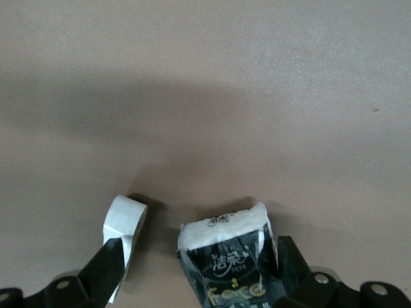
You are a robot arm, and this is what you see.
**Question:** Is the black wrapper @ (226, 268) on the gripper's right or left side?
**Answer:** right

